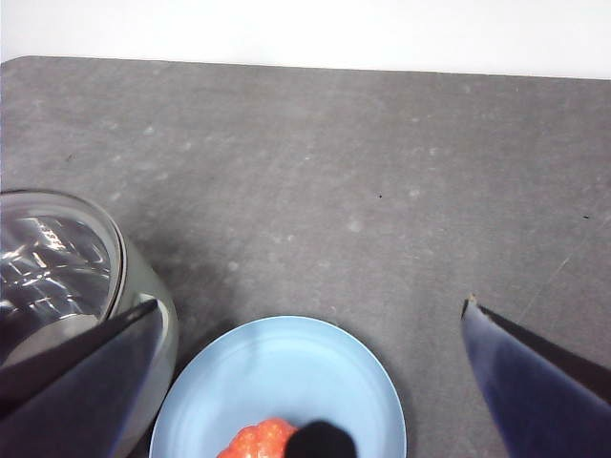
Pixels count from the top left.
whats the distance to the pumpkin near (263, 438) from the gripper fingers
21.2 centimetres

Need to align with the plate near (286, 373): what's my horizontal and vertical correction?
left 2.3 centimetres / down 19.2 centimetres

The lid near (48, 248) left of the gripper?
yes

